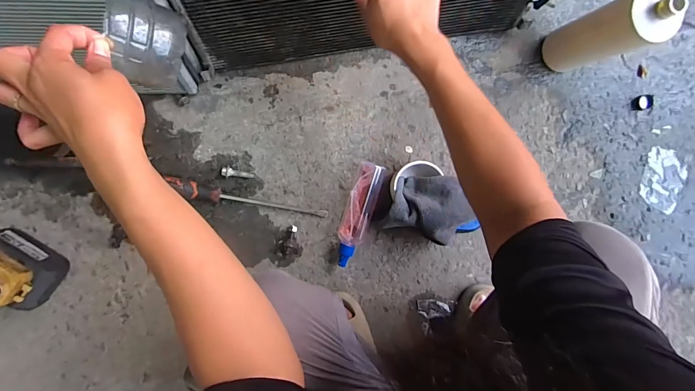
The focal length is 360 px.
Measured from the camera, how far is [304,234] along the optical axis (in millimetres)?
659

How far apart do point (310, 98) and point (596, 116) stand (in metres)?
0.56

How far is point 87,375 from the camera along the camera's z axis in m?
0.63

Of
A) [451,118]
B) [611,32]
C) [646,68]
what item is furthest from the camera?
[646,68]

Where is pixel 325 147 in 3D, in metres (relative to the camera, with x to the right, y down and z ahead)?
(-0.040, -0.087, 0.652)

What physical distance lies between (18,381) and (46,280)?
0.23 m

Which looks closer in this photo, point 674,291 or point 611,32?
point 611,32

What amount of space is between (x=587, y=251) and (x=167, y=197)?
319 mm

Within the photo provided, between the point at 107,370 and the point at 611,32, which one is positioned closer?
the point at 611,32

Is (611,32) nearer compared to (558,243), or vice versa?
(558,243)

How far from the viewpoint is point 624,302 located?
9.26 inches

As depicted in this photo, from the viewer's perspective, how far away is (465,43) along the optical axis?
0.66 m

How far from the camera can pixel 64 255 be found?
0.61m

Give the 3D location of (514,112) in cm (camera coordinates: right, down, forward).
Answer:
(31.9, -15.8, 68.5)

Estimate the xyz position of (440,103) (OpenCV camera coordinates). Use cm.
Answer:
(9.4, -9.4, 36.5)

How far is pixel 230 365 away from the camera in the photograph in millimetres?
273

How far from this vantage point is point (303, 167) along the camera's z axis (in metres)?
0.65

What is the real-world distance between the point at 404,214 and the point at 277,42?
13.76 inches

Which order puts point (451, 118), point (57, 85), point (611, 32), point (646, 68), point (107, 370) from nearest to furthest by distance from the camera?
point (57, 85) → point (451, 118) → point (611, 32) → point (107, 370) → point (646, 68)

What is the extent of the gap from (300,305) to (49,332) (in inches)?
21.79

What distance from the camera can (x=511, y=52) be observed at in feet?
2.19

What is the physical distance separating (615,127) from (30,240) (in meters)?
1.07

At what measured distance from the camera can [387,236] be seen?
0.67m
